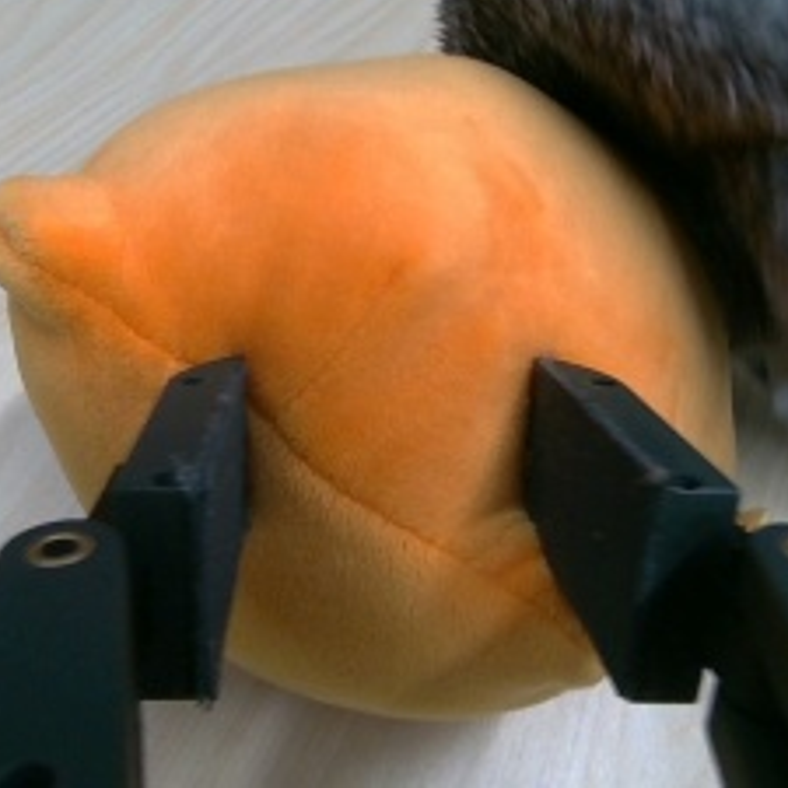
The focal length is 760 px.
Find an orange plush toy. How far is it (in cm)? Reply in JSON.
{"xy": [369, 348], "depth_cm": 9.2}
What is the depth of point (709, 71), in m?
0.110
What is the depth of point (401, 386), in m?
0.092
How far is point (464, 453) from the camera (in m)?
0.093
